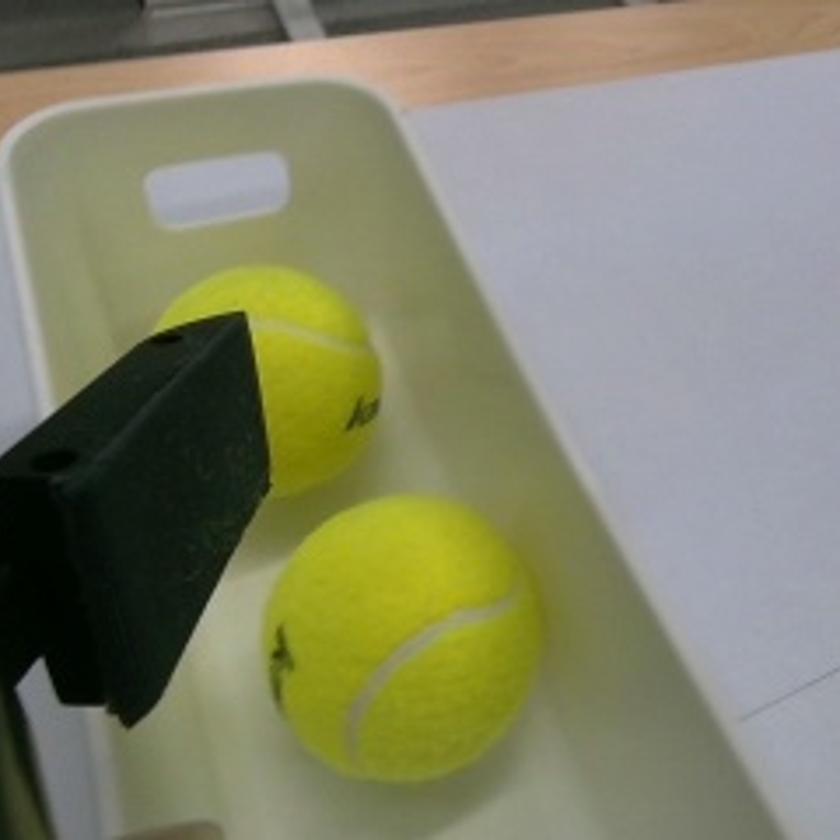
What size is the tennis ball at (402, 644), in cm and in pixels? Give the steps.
Real size ≈ 6.4 cm
Edge pixels: (402, 498), (402, 778)
Size in pixels = 778 − 498 = 280 px
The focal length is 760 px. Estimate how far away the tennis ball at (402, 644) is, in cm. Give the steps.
Depth = focal length × real size ÷ size in pixels = 760 × 6.4 ÷ 280 = 17.4 cm
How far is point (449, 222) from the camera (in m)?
0.186
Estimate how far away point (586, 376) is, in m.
0.289
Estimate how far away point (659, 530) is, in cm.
25.7
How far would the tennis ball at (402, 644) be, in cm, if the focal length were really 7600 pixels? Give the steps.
Depth = focal length × real size ÷ size in pixels = 7600 × 6.4 ÷ 280 = 173.7 cm
